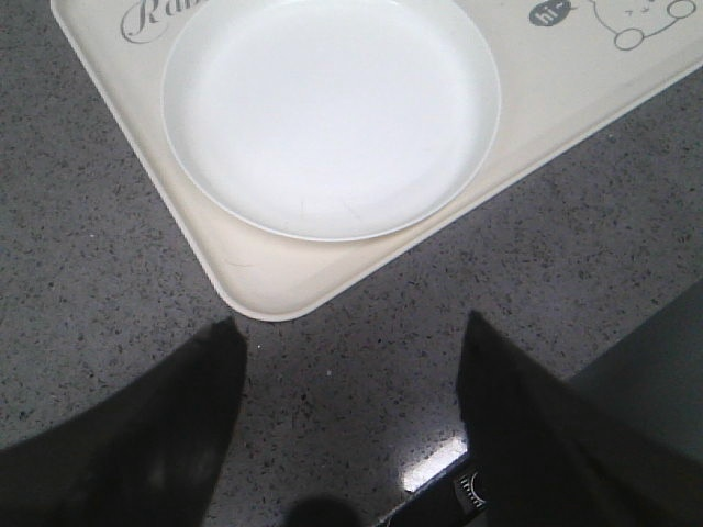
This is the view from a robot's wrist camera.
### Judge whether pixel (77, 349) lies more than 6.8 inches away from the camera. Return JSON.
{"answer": true}

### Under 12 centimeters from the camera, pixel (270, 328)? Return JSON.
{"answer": false}

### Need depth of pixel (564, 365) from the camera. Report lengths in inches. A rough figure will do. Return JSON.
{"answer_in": 10}

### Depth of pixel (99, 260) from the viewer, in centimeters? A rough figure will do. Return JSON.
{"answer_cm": 28}

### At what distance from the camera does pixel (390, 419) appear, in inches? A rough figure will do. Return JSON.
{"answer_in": 10}

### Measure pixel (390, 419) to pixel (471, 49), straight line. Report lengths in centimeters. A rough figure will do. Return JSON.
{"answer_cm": 21}

